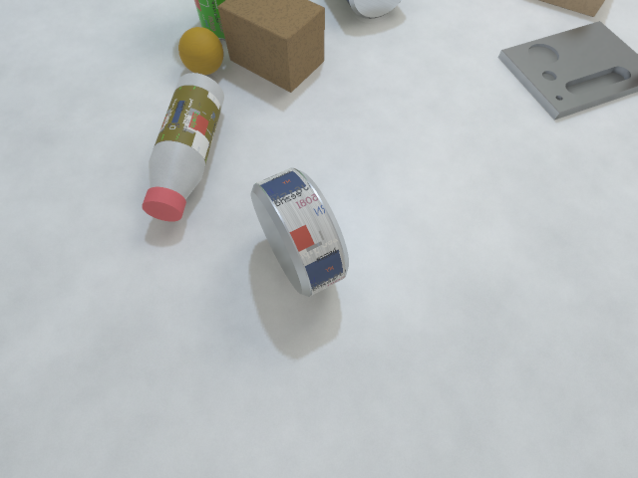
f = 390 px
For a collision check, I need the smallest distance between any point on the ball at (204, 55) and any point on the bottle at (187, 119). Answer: 3cm
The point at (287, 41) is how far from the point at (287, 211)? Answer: 19cm
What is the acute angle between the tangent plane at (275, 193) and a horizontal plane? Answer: 14 deg
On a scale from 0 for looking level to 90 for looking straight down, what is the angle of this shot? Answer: 63 deg
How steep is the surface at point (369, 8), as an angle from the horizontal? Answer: 90 deg
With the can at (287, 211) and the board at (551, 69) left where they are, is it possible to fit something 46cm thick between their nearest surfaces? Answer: no
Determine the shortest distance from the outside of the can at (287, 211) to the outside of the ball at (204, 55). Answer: 17cm
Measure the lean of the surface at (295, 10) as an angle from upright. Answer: 90 deg
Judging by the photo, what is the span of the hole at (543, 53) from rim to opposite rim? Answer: 3cm
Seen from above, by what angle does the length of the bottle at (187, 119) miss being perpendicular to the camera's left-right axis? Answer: 5 deg
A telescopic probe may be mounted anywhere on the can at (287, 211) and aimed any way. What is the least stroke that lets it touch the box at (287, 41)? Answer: 14cm
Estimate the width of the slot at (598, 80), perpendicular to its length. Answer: 2cm
